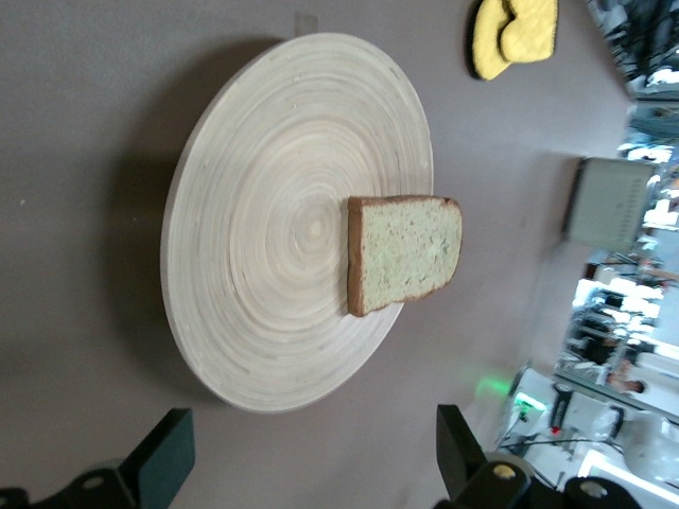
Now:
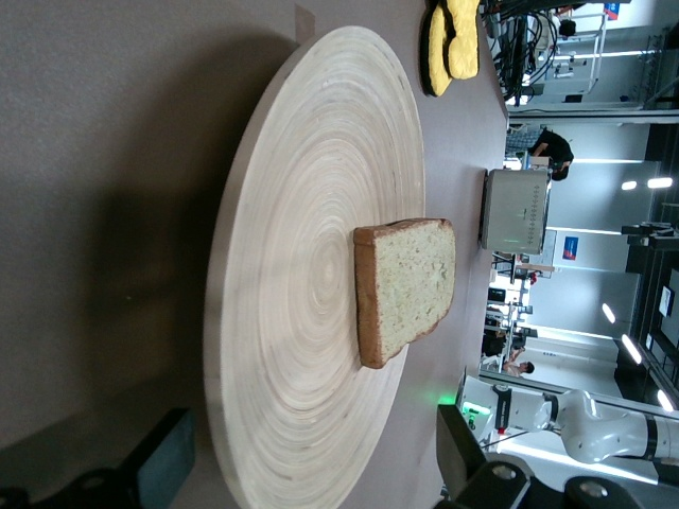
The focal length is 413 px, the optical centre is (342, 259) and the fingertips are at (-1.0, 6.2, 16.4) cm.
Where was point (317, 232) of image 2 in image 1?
[302, 195]
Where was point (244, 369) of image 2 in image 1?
[208, 281]
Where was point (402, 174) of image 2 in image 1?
[406, 154]
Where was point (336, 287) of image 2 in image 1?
[324, 243]
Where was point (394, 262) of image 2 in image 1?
[383, 229]
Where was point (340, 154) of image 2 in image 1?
[329, 133]
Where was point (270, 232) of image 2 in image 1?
[243, 189]
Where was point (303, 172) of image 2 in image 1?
[284, 146]
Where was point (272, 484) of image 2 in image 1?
[224, 365]
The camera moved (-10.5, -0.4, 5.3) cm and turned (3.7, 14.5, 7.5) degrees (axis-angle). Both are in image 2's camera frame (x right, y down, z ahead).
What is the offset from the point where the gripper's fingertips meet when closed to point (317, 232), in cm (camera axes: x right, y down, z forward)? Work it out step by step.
In image 1: (302, 195)
Lens distortion: small
Corrected for the turn = (302, 195) rotated by (-3.7, -14.5, -7.5) degrees = (186, 232)
Shift in x = 186 − 317 = -131 px
Pixels from centre = 186 − 342 = -156 px
Depth = (focal length × move right − pixels from centre × move ahead) / shift = (413 × (-10.5) − (-156) × 5.3) / (-131) = (-4336.5 − (-826.8)) / (-131) = -3509.7 / (-131) = 26.8 cm
Right of the camera = (x − centre x) × depth / focal length = (317 − 342) × 26.8 / 413 = -1.6 cm
Down from the camera = (y − centre y) × depth / focal length = (232 − 259) × 26.8 / 413 = -1.8 cm
Offset = (right, down, depth) − fingertips = (-1.6, -1.8, 26.8) − (-1.0, 6.2, 16.4) = (-0.6, -8.0, 10.4) cm
Between the fingers? no
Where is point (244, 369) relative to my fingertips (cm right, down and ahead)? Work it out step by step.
In image 1: (208, 281)
Lens distortion: small
Corrected for the turn = (208, 281) rotated by (-3.7, -14.5, -7.5) degrees = (85, 340)
Shift in x = 85 − 244 = -159 px
Pixels from centre = 85 − 342 = -257 px
Depth = (focal length × move right − pixels from centre × move ahead) / shift = (413 × (-10.5) − (-257) × 5.3) / (-159) = (-4336.5 − (-1362.1)) / (-159) = -2974.4 / (-159) = 18.7 cm
Right of the camera = (x − centre x) × depth / focal length = (244 − 342) × 18.7 / 413 = -4.4 cm
Down from the camera = (y − centre y) × depth / focal length = (369 − 259) × 18.7 / 413 = 5.0 cm
Offset = (right, down, depth) − fingertips = (-4.4, 5.0, 18.7) − (-1.0, 6.2, 16.4) = (-3.4, -1.2, 2.3) cm
Between the fingers? no
